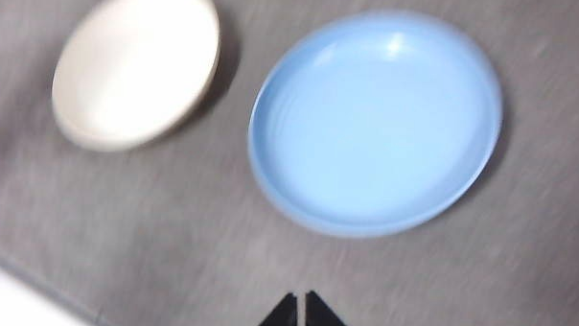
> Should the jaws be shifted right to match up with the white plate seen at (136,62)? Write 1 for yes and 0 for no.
0
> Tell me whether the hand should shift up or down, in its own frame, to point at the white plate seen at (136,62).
Up
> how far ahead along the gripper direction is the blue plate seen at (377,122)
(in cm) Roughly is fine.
Approx. 26 centimeters
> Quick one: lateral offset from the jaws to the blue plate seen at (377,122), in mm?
Right by 66 millimeters
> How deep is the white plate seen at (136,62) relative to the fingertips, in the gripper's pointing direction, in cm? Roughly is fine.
Approx. 39 centimeters
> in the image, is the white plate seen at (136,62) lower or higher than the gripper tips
Higher
